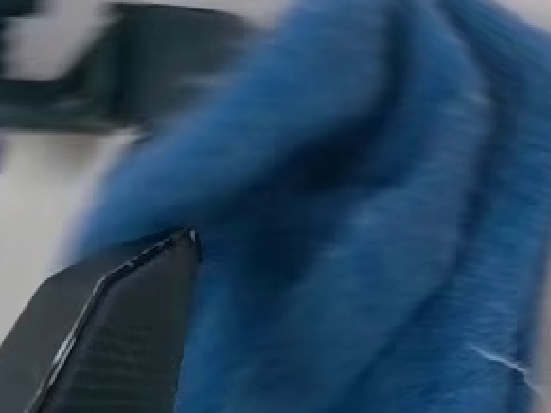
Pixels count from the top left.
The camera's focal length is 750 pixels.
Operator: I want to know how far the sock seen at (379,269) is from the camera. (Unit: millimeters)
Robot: ~112 mm.
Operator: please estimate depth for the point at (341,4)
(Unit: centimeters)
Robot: ~11.4 cm.
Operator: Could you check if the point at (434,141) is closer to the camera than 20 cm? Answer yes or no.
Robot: Yes.
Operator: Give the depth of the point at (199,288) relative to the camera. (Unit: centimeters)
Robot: ~11.0 cm.
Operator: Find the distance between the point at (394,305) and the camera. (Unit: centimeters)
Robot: ~11.3 cm.
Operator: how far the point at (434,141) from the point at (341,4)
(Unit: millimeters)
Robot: ~26 mm.
